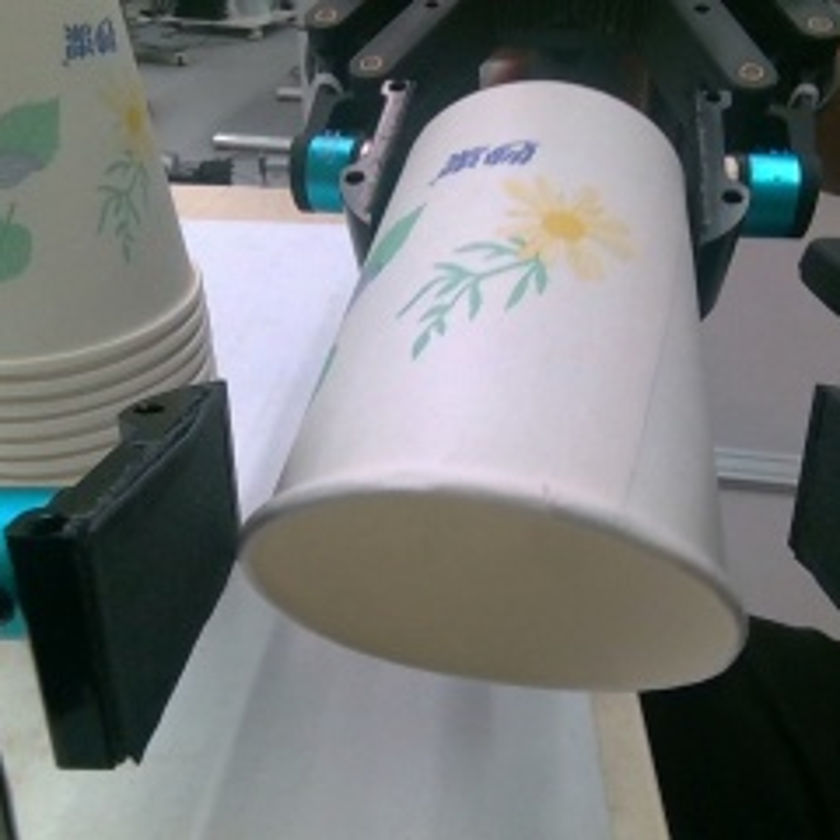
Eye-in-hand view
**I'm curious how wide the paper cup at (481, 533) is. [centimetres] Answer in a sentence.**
That'd be about 5.4 centimeters.

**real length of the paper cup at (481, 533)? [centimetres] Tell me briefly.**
Probably 9.3 centimeters.

